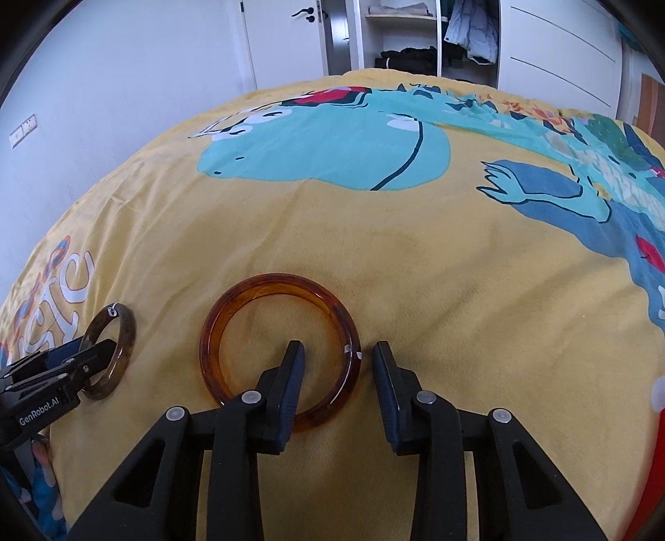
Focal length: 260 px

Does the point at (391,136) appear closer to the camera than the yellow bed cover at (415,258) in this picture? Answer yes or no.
No.
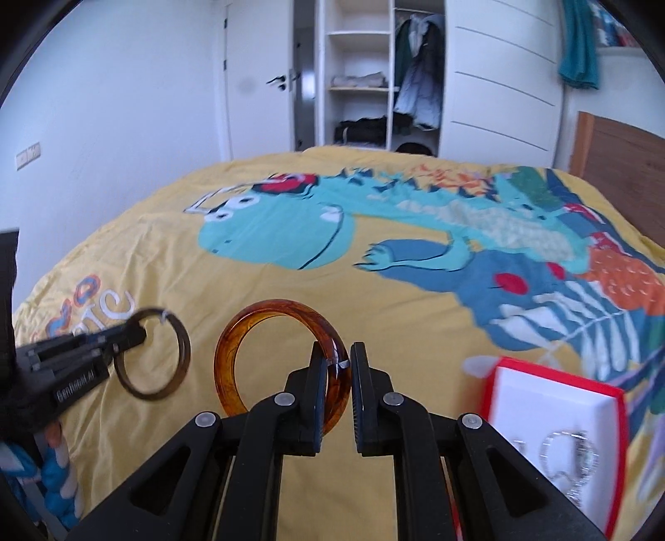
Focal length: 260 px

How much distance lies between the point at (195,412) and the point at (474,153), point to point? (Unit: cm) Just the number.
153.8
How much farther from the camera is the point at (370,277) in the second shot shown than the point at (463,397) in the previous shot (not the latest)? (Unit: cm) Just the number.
26.3
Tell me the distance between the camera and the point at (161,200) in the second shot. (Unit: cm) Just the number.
66.3
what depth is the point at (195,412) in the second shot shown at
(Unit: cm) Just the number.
20.2
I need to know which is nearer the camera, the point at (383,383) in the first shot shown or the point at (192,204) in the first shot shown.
point at (383,383) in the first shot shown
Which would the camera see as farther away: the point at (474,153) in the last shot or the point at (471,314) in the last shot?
point at (474,153) in the last shot
